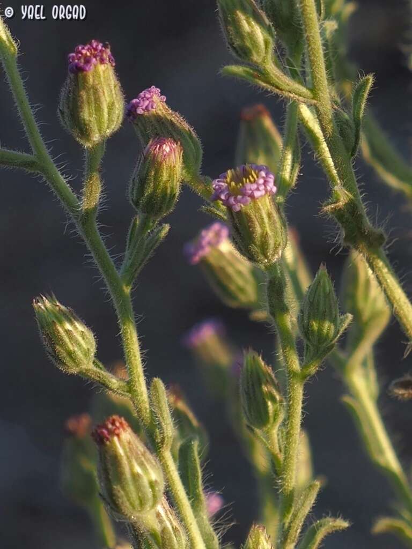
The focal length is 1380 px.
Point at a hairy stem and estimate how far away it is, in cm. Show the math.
Position in the image: (292, 384)
Edges: (278, 263), (285, 524)
Span in pixels = √((285 − 278)² + (524 − 263)²) = 261 px
True span ≈ 2.0 cm
Distance from the camera = focal length × true span / span in pixels = 1380 × 2.0 / 261 = 10.6 cm
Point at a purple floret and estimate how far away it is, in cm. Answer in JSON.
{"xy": [243, 185], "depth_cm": 10.6}
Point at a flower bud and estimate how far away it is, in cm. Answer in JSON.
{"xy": [92, 95], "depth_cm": 10.9}
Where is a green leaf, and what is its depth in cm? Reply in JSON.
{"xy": [360, 106], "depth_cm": 10.4}
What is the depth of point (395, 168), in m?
0.138
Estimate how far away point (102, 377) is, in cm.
10.4
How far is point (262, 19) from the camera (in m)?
0.108
